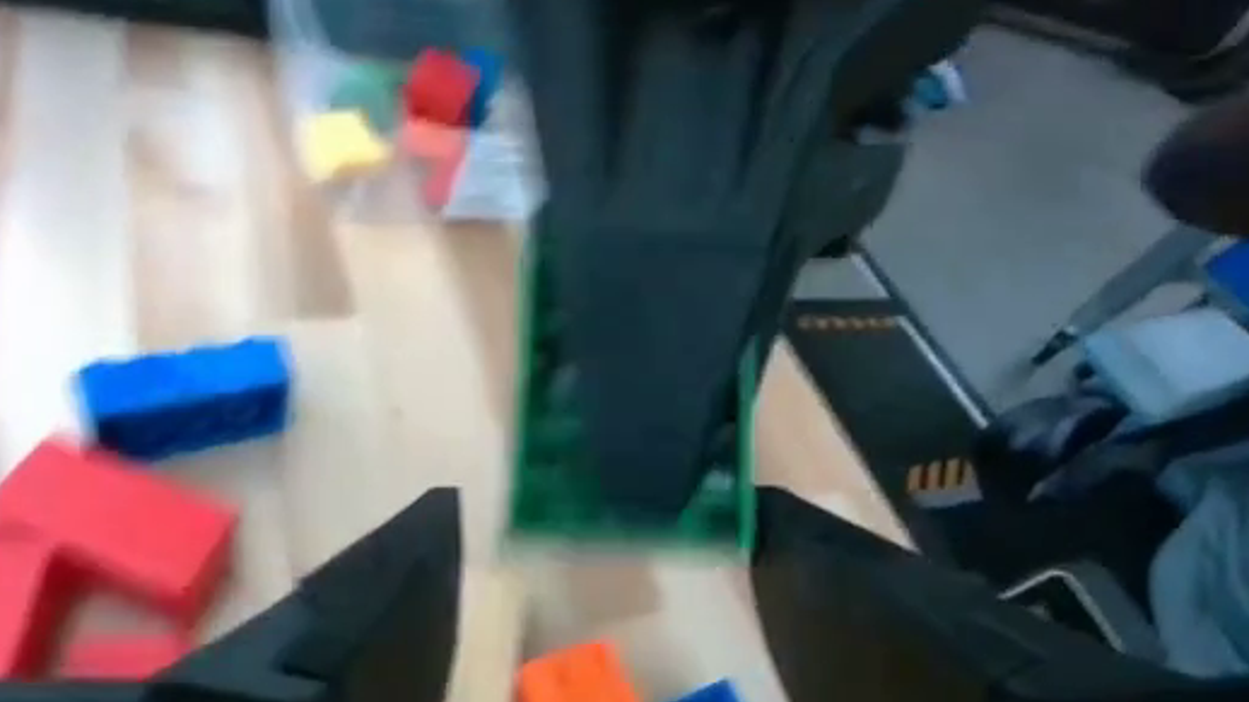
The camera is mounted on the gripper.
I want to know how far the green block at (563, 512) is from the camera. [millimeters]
Roughly 103 mm
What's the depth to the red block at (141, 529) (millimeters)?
Roughly 218 mm
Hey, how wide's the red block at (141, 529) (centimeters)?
Roughly 3.2 cm
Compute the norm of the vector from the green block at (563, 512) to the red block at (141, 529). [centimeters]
Roughly 16.3 cm
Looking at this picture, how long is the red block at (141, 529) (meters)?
Roughly 0.064 m
